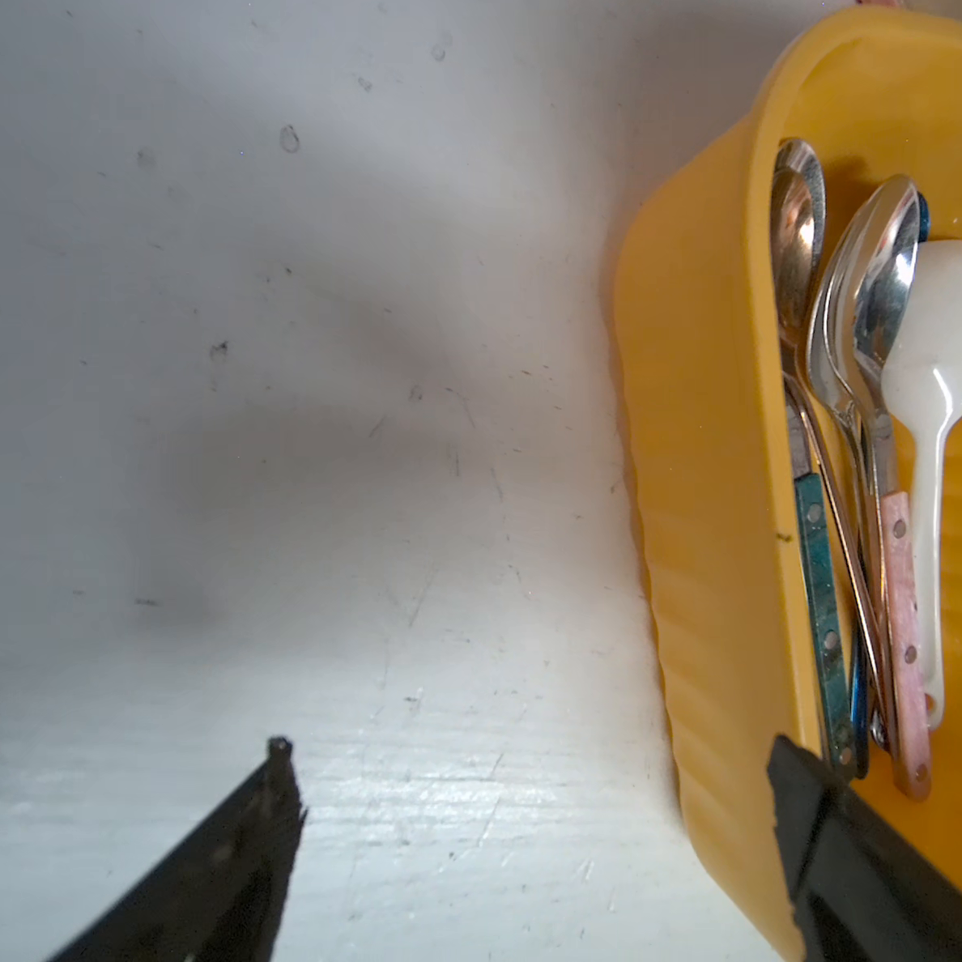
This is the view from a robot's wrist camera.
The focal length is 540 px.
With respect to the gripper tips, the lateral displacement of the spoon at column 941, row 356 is 14.7 cm to the right.
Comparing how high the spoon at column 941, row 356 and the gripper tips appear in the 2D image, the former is higher.
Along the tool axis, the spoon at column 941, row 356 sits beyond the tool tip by 12.9 cm.
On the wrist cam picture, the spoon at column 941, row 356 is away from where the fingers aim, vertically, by 3.2 cm up.
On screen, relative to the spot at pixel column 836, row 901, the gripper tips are higher.
